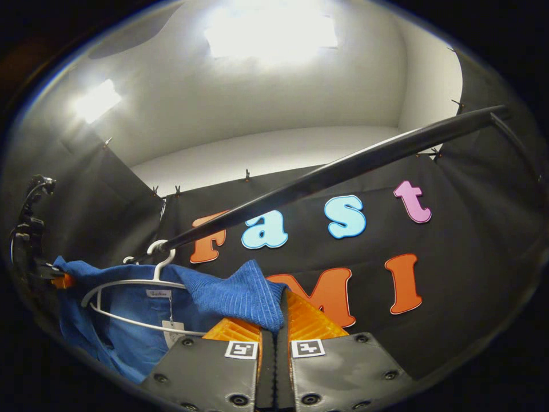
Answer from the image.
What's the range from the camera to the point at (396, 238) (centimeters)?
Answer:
67
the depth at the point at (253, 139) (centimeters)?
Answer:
228
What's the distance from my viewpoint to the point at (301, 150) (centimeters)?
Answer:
199
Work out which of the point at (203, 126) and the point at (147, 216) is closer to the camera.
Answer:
point at (147, 216)
